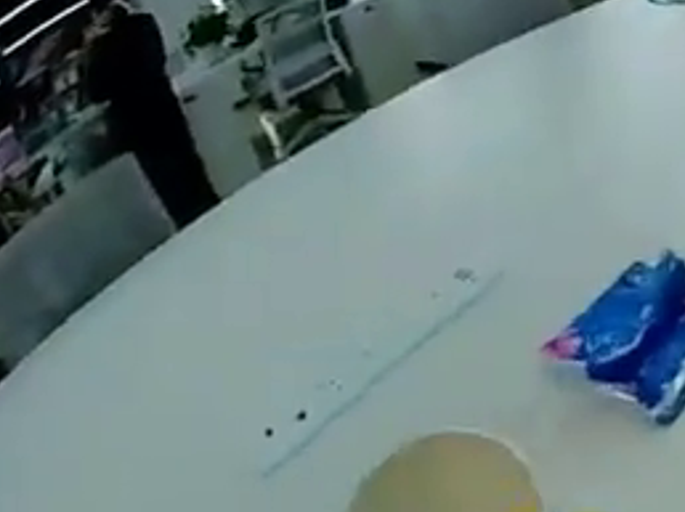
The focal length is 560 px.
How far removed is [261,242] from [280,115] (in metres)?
2.747

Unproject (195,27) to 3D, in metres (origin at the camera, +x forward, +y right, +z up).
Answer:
(3.440, -1.077, 1.449)

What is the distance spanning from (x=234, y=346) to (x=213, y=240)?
0.306 metres

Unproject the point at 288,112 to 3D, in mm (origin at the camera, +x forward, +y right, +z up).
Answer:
(3404, -372, 862)

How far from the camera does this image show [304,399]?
0.473 metres

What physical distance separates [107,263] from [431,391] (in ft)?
2.595

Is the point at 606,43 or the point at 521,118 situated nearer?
the point at 521,118

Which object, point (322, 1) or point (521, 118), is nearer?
point (521, 118)

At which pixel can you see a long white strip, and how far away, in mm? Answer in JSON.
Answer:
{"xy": [383, 375], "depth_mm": 454}

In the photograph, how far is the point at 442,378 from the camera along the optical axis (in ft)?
1.381

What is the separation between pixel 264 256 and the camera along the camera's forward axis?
731 mm

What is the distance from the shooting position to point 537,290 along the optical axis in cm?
45.3

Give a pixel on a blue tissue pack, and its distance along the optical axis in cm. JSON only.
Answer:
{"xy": [646, 330], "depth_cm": 33.2}

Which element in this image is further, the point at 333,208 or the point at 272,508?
the point at 333,208

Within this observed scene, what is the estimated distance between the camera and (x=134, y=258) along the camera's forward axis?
102.4 cm

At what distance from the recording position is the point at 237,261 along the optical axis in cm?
75.8

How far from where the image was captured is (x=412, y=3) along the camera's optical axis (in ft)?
11.066

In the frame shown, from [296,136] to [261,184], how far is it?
2529 mm

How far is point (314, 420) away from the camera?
448 millimetres
